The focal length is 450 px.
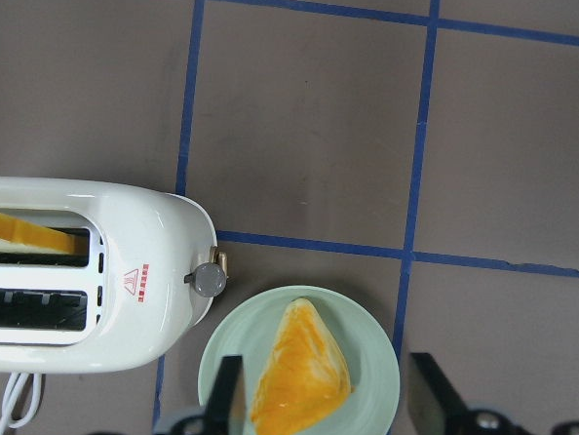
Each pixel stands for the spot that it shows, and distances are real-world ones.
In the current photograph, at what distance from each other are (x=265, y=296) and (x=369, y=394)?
0.150 m

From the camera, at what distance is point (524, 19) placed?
0.458m

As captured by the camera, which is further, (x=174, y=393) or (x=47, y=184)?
(x=174, y=393)

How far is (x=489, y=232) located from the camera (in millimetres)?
467

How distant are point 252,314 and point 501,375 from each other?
0.268 m

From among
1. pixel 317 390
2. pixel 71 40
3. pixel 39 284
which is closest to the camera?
pixel 39 284

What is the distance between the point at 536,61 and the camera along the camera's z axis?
45.9 cm

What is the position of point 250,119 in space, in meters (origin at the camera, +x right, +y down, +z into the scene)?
(-0.040, -0.099, 0.457)

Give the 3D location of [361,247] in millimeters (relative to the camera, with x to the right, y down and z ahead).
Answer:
(74, 31, 465)

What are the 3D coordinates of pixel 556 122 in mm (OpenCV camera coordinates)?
(274, -98, 463)

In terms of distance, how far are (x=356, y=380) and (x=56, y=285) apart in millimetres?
305

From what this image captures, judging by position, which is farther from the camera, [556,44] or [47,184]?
[556,44]

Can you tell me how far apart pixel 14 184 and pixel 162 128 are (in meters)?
0.178

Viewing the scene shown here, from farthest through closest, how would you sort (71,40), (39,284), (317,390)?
(71,40) > (317,390) > (39,284)

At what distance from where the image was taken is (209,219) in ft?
1.456

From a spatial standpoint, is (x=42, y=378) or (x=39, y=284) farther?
(x=42, y=378)

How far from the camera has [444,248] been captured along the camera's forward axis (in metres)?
0.467

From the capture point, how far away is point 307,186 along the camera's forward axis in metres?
0.461

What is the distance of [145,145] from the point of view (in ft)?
1.497

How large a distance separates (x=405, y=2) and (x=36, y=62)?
0.374 m

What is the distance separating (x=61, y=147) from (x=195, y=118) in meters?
0.137

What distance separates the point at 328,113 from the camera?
45.8 centimetres

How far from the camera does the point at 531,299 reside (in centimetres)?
47.2
